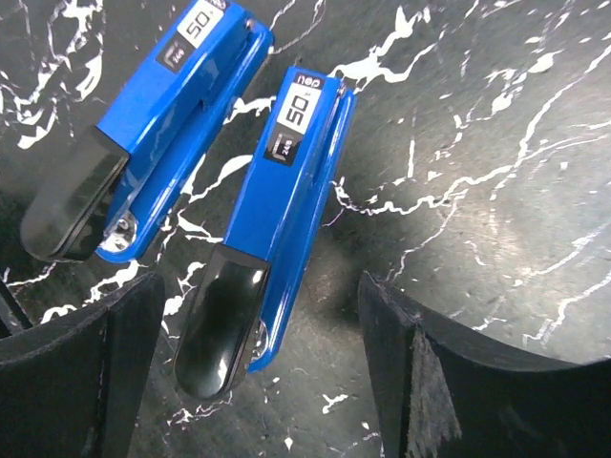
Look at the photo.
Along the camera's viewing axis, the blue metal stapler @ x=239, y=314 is 6.4 in out.
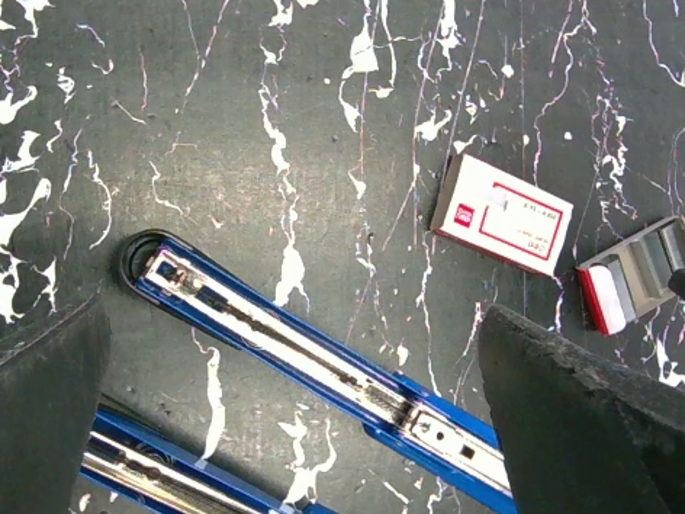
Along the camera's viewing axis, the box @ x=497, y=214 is 12.0 in out.
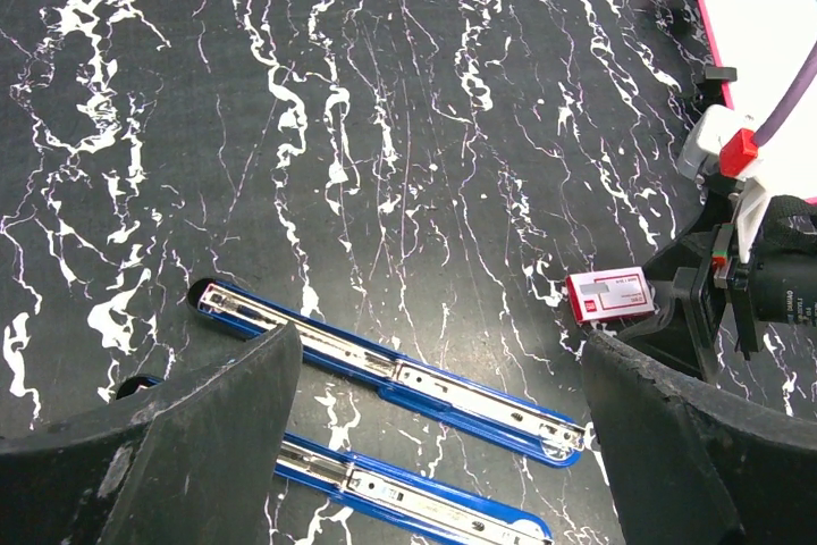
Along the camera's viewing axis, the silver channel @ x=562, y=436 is 13.3 in out.
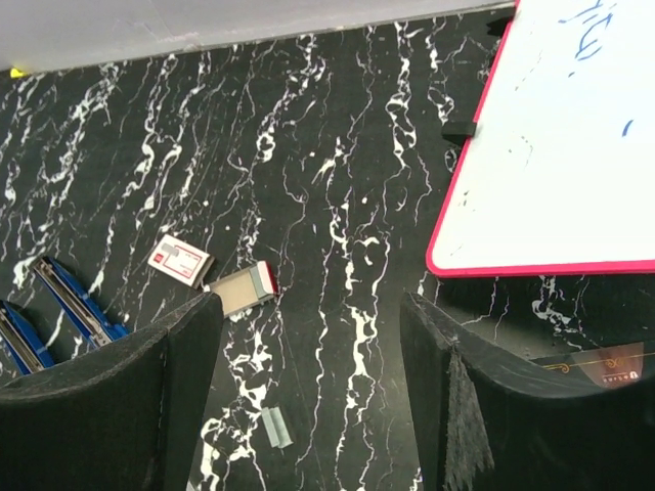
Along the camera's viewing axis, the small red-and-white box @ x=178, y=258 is 19.0 in out.
